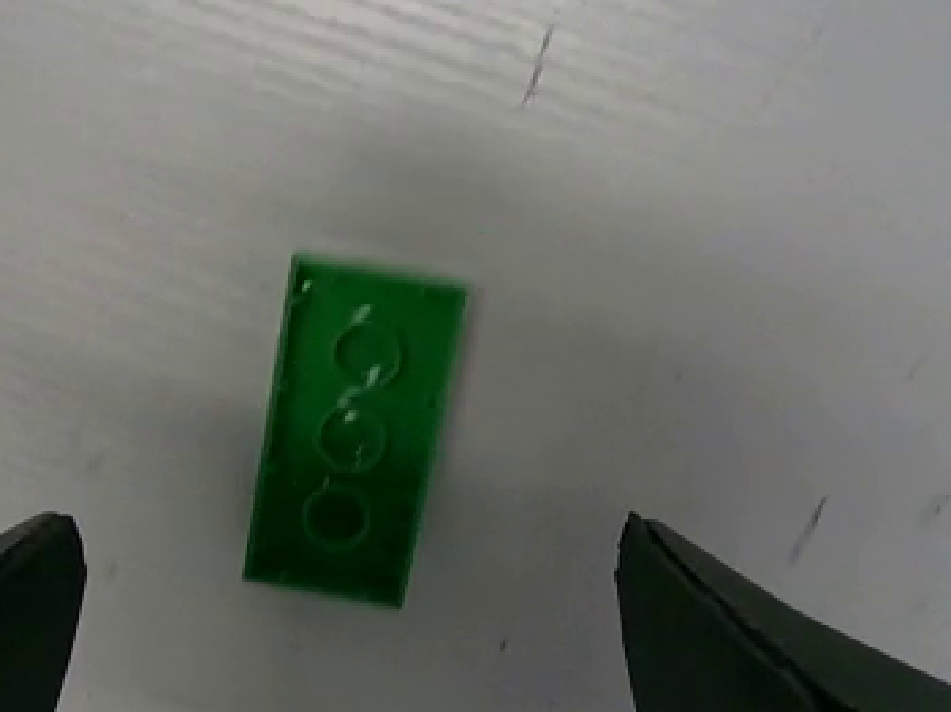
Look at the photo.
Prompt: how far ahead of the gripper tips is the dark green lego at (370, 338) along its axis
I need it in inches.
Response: About 2.2 inches

